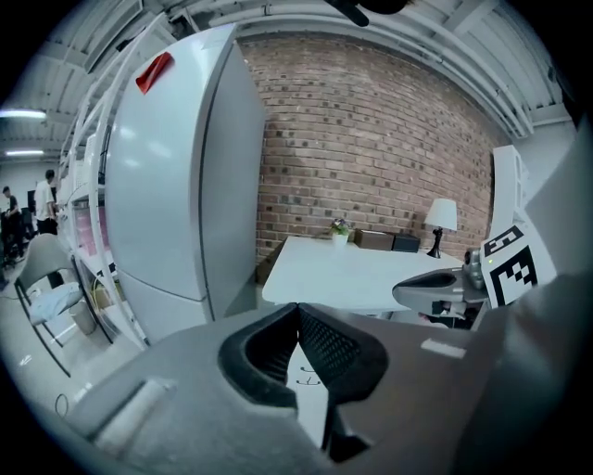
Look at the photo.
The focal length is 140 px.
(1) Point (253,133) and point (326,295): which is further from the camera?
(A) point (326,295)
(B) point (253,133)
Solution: B
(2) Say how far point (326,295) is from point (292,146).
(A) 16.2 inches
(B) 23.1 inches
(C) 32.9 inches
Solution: C
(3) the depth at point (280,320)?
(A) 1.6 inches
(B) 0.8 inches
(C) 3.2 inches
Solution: C
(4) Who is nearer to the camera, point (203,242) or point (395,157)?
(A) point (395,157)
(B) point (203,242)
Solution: B
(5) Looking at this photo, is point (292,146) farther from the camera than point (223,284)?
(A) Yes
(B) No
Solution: A
